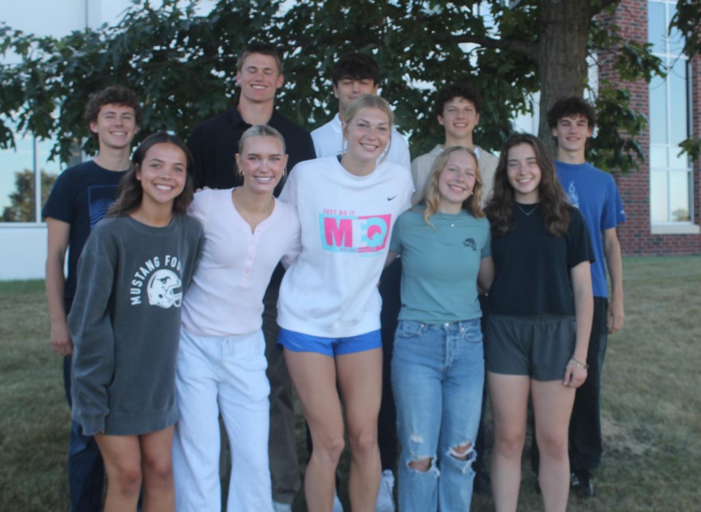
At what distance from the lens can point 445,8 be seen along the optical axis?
447 centimetres

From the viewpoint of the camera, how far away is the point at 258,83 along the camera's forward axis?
11.5 ft

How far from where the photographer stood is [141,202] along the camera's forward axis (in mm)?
2799

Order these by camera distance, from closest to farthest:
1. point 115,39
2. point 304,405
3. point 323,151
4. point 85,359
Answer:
point 85,359, point 304,405, point 323,151, point 115,39

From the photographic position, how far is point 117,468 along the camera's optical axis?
8.64ft

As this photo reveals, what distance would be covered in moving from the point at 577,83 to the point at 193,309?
3102 millimetres

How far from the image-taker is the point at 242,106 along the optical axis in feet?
11.8

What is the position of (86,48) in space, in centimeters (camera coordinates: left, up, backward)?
(185, 146, -473)

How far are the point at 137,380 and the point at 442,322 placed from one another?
1.32 m

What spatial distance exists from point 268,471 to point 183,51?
324 centimetres

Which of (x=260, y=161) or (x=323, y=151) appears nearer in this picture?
(x=260, y=161)

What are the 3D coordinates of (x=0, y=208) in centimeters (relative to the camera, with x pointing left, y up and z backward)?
(648, 87, -1247)

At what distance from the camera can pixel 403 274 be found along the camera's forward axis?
319 centimetres

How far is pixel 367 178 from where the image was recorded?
3.08 metres

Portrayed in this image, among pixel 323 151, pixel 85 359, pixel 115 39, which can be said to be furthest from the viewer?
pixel 115 39

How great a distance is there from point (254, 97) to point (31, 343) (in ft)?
19.5

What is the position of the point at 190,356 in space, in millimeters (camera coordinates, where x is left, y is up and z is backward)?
(679, -428, -2859)

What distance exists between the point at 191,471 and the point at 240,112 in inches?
72.4

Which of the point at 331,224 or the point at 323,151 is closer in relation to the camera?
the point at 331,224

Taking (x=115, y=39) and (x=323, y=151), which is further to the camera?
(x=115, y=39)

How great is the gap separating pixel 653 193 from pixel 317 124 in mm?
13528

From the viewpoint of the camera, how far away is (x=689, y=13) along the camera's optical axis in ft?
14.7

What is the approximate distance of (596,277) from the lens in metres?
3.75
